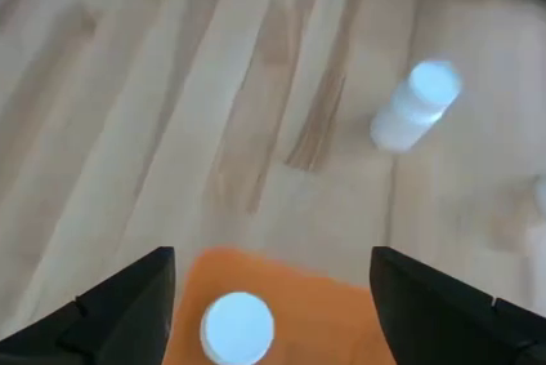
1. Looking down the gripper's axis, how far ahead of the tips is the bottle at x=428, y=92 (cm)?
20.2 cm
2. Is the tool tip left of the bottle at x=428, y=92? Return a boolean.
true
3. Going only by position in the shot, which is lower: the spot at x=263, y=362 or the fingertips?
the spot at x=263, y=362
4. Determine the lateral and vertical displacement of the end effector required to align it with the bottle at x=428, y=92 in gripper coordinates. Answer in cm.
right by 11.8 cm / up by 2.3 cm
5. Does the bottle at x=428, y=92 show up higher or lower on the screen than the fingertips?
higher
